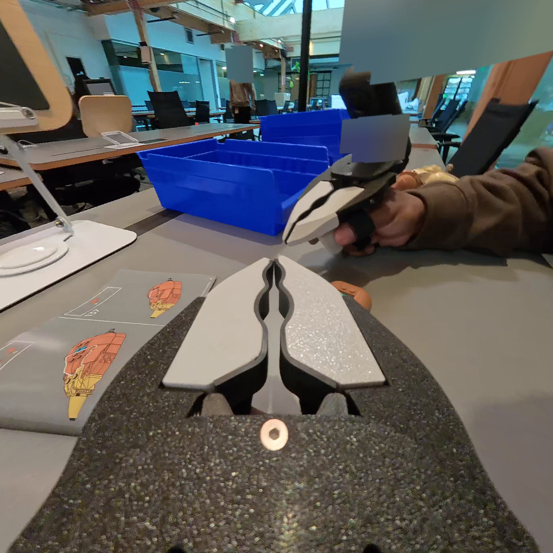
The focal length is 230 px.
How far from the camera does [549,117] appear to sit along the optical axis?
142.52 inches

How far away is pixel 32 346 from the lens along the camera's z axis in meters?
0.178

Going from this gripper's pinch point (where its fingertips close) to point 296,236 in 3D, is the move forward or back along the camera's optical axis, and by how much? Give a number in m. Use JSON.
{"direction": "forward", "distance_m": 0.090}

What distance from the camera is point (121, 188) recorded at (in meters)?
1.905

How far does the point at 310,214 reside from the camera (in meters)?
0.240

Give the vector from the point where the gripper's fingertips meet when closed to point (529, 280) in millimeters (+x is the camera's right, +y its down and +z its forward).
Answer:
(307, 14, 137)

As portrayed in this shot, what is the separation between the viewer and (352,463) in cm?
4.5

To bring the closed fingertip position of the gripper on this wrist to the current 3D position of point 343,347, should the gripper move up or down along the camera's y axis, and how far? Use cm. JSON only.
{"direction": "down", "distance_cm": 3.2}

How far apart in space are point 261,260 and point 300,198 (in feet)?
0.563

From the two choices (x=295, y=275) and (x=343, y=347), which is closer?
(x=343, y=347)

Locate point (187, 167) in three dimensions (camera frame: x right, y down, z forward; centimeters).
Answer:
(-14.0, -17.3, 36.8)

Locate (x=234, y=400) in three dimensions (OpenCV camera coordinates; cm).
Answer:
(-1.3, 3.8, 7.1)

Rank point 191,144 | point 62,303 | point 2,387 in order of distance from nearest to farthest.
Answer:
1. point 2,387
2. point 62,303
3. point 191,144

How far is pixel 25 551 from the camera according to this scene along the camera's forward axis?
1.52 inches

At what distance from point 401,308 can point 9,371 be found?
1.081 feet

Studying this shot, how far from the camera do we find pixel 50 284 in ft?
0.909

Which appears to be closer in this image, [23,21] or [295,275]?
[295,275]

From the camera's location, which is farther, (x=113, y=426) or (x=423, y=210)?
(x=423, y=210)

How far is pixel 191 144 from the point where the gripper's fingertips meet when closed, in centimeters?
48.1

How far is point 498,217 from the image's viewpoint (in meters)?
0.291

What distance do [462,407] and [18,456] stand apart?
0.276 m

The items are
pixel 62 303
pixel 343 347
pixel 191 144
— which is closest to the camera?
pixel 343 347

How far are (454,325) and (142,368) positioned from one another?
0.264 m

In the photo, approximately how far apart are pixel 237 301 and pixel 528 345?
27.1cm

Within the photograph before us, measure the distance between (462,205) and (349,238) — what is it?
164 mm

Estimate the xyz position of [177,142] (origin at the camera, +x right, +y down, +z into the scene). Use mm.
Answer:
(-800, -1078, 1870)

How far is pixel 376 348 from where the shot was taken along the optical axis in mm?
73
